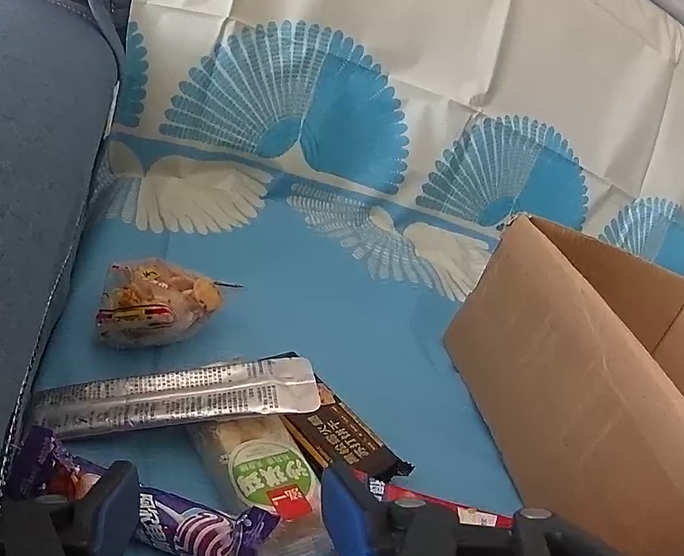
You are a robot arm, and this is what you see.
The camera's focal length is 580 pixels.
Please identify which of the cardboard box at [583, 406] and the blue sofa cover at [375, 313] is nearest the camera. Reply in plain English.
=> The cardboard box, by the look of it.
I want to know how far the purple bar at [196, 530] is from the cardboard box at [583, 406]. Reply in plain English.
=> About 24.4 centimetres.
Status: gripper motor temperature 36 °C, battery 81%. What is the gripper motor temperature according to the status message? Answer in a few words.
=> 36 °C
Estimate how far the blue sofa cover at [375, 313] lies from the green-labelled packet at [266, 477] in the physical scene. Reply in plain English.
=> 24.6 centimetres or so.
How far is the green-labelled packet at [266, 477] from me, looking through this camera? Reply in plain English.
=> It's 25.5 centimetres away.
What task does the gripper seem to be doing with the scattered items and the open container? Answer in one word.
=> Packing
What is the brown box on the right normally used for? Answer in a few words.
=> Storing or shipping things
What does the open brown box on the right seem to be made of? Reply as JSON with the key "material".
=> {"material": "cardboard"}
